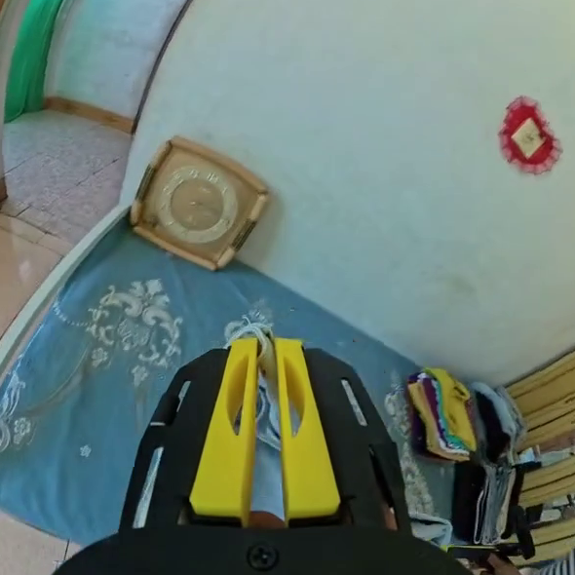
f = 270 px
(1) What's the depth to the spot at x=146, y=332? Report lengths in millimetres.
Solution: 794 mm
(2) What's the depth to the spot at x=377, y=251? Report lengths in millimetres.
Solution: 1191 mm
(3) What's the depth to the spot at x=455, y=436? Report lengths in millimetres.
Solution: 1089 mm
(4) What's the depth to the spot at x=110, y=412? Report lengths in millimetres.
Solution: 578 mm
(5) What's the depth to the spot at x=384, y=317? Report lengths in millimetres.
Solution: 1434 mm
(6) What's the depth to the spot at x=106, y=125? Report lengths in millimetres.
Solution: 2679 mm
